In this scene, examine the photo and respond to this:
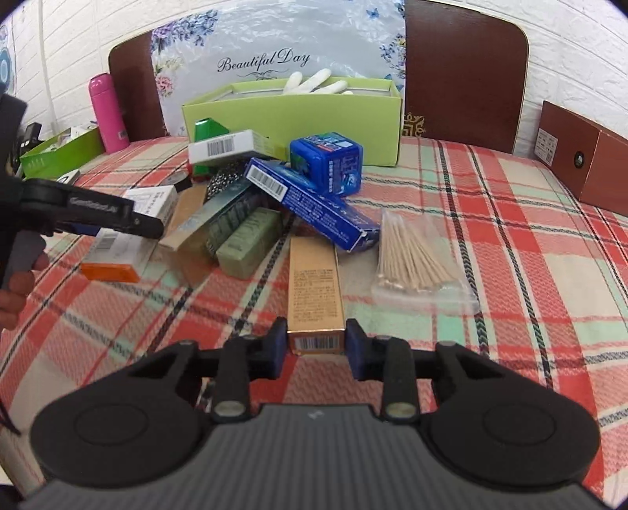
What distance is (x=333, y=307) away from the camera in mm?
142

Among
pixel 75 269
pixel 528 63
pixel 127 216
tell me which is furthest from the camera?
pixel 528 63

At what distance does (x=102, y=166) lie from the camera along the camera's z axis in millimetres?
439

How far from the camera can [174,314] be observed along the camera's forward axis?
7.20 inches

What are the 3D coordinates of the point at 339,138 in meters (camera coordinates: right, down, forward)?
(0.025, -0.116, 0.277)

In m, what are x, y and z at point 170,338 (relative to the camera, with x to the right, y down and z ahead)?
(-0.094, 0.055, 0.167)

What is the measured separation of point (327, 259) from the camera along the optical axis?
0.183 meters

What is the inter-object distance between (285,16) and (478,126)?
0.369 metres

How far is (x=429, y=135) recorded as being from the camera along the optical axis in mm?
441

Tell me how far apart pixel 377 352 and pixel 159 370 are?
71 mm

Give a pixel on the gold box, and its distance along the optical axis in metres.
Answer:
[314,290], 0.152 metres

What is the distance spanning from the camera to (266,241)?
224 mm

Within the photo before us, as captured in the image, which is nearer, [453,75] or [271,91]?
[453,75]

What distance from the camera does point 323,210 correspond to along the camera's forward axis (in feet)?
0.621

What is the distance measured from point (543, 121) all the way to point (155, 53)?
744 mm

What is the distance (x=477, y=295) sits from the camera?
0.186m

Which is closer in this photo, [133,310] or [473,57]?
[133,310]

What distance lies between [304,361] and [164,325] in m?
0.100
